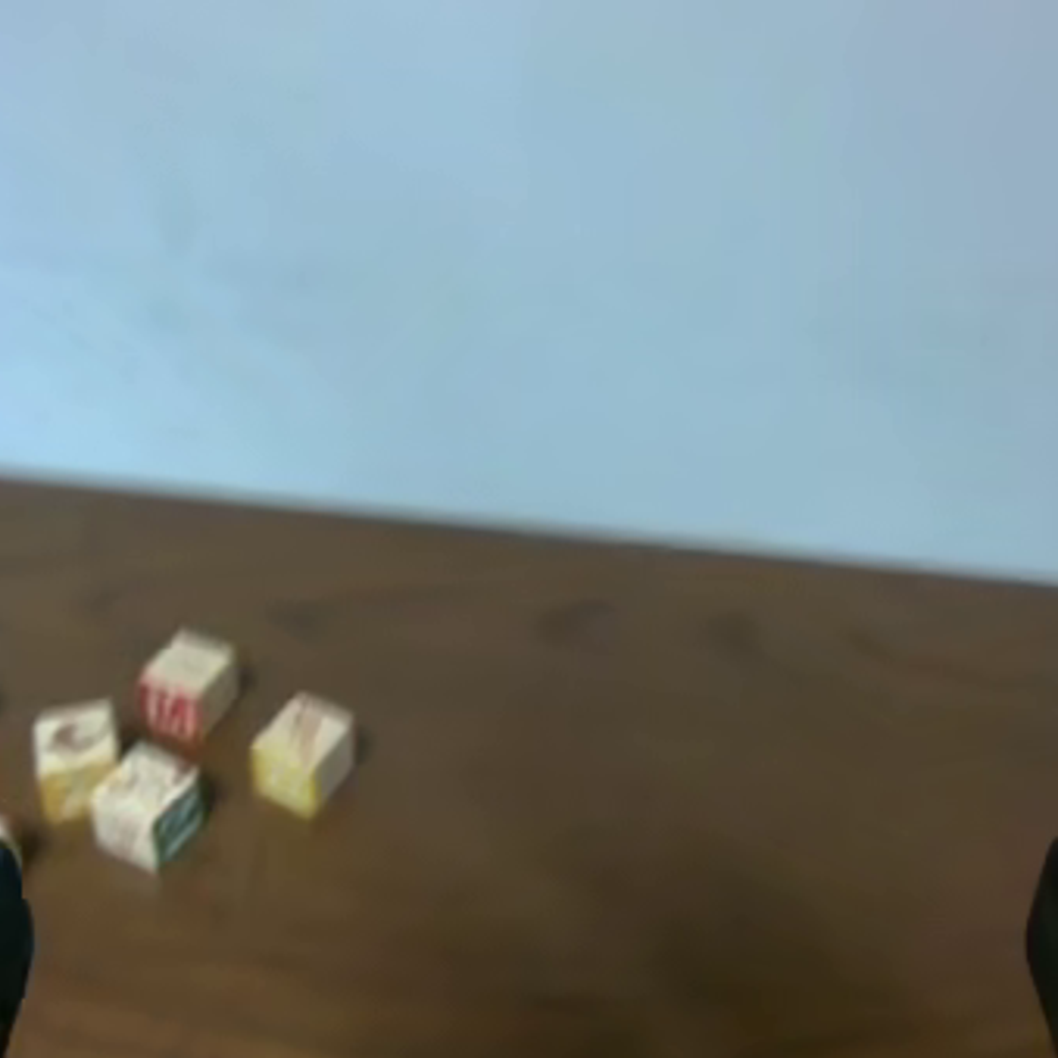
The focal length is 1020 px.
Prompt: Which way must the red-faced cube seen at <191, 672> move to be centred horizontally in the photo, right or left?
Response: right

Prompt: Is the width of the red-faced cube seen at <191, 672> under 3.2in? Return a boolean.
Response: true

